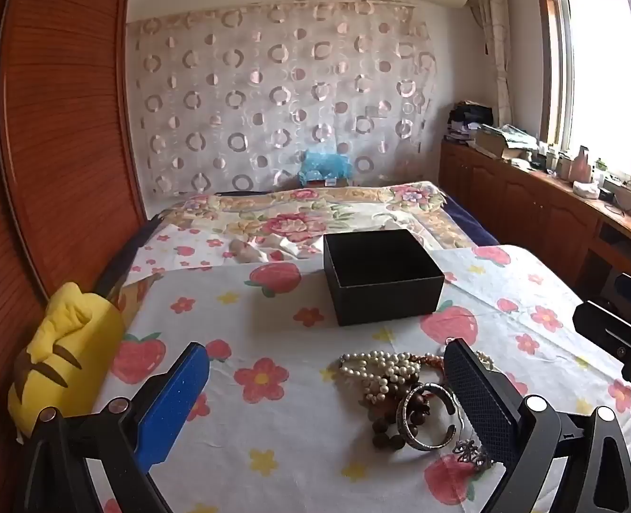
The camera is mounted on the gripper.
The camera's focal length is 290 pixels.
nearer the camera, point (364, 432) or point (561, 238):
Point (364, 432)
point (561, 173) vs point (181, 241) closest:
Point (181, 241)
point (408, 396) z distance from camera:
21 cm
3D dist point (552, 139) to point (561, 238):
88 cm
